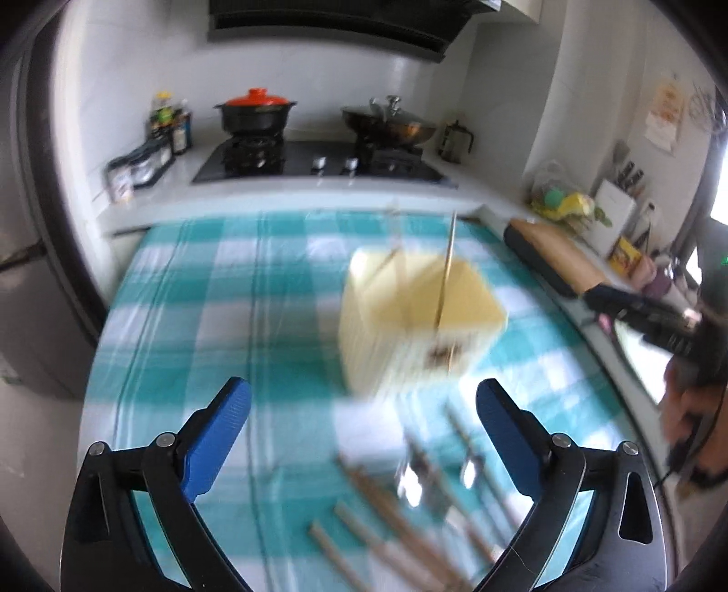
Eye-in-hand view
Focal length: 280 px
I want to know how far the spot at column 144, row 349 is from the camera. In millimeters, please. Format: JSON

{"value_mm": 306}

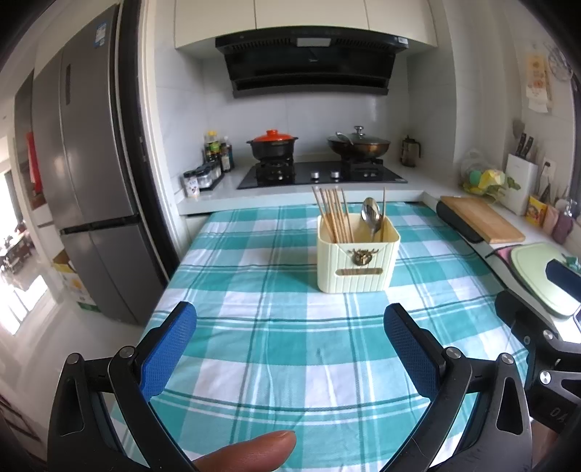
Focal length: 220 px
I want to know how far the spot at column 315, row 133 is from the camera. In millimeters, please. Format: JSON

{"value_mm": 1243}

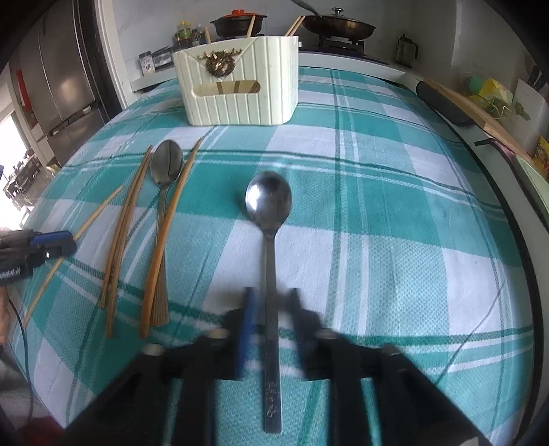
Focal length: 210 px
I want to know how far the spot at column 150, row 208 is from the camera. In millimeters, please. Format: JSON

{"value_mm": 181}

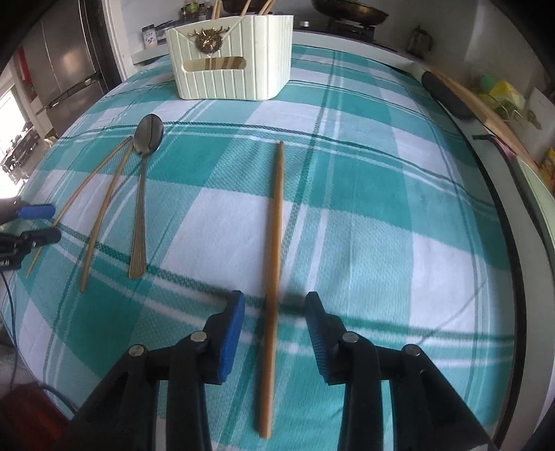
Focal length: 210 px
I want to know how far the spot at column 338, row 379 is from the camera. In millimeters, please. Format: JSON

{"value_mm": 61}

